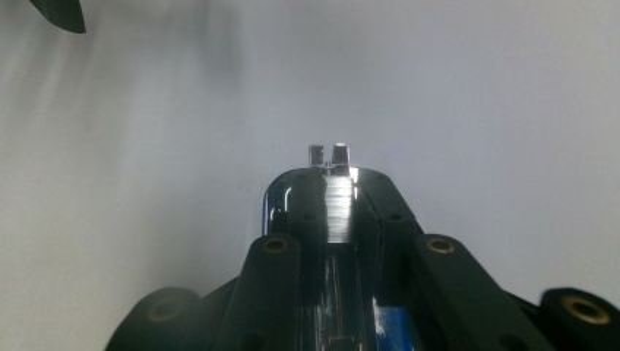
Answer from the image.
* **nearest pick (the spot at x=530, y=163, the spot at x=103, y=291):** spot at x=103, y=291
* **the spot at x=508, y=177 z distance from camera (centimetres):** 16
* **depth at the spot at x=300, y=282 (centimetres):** 6
